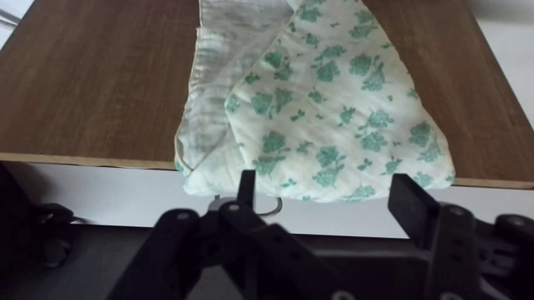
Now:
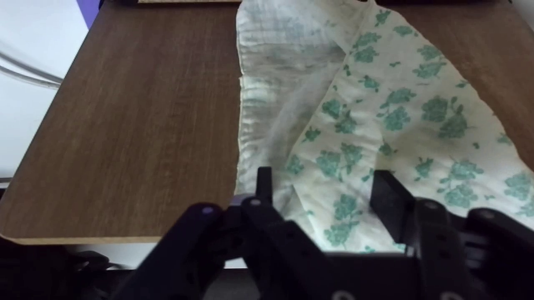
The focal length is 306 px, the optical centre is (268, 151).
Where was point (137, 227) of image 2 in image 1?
[85, 149]
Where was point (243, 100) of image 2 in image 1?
[197, 49]
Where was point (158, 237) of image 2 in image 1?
[104, 160]
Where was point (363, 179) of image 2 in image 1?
[292, 118]
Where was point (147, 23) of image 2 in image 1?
out of view
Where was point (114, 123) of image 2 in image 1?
[71, 59]
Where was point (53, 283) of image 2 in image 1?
[14, 230]
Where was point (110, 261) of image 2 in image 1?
[74, 214]
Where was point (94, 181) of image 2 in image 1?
[47, 108]
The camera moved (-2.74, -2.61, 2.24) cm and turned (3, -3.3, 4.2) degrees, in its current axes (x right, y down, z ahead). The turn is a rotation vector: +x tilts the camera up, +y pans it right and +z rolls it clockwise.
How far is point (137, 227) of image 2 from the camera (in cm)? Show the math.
Same point in image 1: (85, 149)
Lens distortion: small
Without the rotation = (85, 149) rotated by (-3, 3.3, -4.2) degrees = (109, 177)
Disparity in y = 177 − 227 = -50 px
Pixels from centre = 177 − 151 = 26 px
Depth = (focal length × move down − pixels from centre × move ahead) ÷ disparity = (306 × (-2.61) − 26 × 2.24) ÷ (-50) = (-798.66 − 58.24) ÷ (-50) = -856.9 ÷ (-50) = 17.1 cm
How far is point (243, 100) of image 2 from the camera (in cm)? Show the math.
Same point in image 1: (197, 49)
Lens distortion: small
Without the rotation = (197, 49) rotated by (-3, 3.3, -4.2) degrees = (210, 72)
Disparity in x = 210 − 243 = -33 px
Pixels from centre = 210 − 268 = -58 px
Depth = (focal length × move right − pixels from centre × move ahead) ÷ disparity = (306 × (-2.74) − (-58) × 2.24) ÷ (-33) = (-838.44 − (-129.92)) ÷ (-33) = -708.52 ÷ (-33) = 21.5 cm
